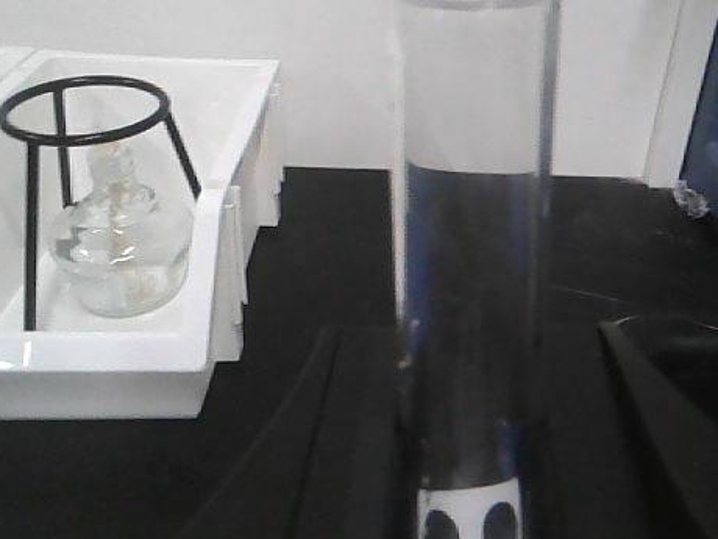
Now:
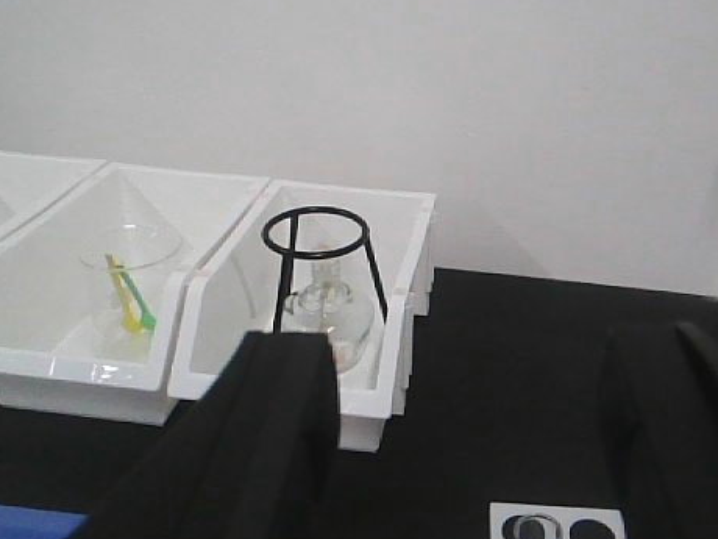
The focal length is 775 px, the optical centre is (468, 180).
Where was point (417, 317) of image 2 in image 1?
[263, 229]
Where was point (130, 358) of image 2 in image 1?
out of view
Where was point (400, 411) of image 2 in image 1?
[232, 356]
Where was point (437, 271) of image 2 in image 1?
[290, 170]
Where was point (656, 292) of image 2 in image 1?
[566, 177]
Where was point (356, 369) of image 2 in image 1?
[172, 304]
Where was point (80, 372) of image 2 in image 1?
out of view
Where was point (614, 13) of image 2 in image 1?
out of view
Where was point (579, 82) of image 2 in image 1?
out of view
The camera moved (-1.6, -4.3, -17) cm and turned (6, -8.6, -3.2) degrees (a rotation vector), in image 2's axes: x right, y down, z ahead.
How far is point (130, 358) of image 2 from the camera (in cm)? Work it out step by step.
Same point in image 1: out of view, so can't triangulate
Depth by eye ≈ 64.2 cm
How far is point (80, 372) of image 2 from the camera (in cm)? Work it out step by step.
Same point in image 1: out of view, so can't triangulate
Depth by eye ≈ 53.8 cm
